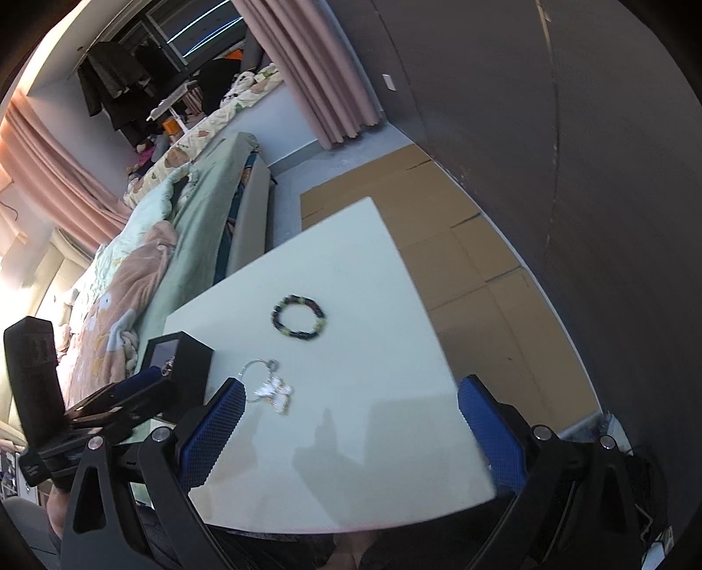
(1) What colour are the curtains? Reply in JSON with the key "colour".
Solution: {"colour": "pink"}
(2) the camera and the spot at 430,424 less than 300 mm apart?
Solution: yep
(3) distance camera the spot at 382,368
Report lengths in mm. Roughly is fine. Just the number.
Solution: 224
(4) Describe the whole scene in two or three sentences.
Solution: A white table holds a beaded bracelet, a ring-shaped item with a white charm, and a dark box near one edge. Beyond it are a bed with rumpled covers, long curtains and a window with clothes hanging by it. Flattened cardboard covers part of the floor beside a dark wall, and parts of a gripper show at the bottom of the view.
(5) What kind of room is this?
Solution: A bedroom
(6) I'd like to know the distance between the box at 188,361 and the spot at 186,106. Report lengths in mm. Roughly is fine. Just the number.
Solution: 2584
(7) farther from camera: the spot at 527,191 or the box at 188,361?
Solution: spot at 527,191
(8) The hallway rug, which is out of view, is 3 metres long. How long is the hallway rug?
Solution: The hallway rug is 3 metres long.
